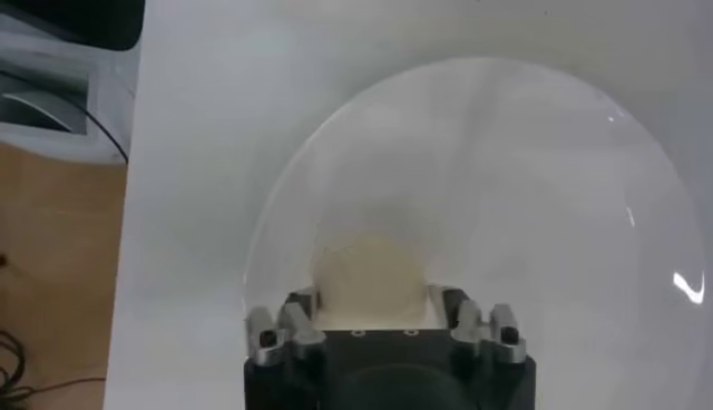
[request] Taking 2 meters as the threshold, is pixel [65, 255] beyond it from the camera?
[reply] No
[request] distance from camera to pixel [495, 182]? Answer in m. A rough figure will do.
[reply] 0.25 meters
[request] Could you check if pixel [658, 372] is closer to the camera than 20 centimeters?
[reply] No
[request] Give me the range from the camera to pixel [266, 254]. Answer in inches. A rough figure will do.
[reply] 9 inches
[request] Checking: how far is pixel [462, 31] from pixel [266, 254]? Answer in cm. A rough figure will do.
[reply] 20 centimeters
